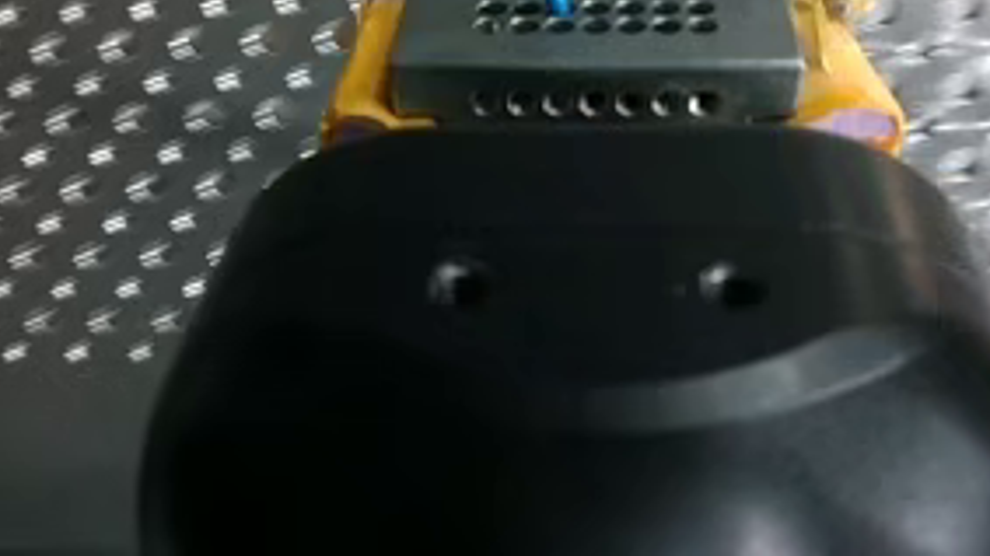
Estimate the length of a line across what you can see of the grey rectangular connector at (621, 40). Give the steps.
Actual size ≈ 4.7 cm
Opposite edges: (397, 40), (795, 40)
Size in pixels = 795 - 397 = 398 px
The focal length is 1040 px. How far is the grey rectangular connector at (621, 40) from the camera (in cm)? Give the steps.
Distance from the camera = focal length · actual size / size in pixels = 1040 · 4.7 / 398 = 12.3 cm
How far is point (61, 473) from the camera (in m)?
0.32
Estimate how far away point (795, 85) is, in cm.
12.0
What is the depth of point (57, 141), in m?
0.29
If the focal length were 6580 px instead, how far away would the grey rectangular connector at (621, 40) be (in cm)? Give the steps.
Distance from the camera = focal length · actual size / size in pixels = 6580 · 4.7 / 398 = 77.7 cm
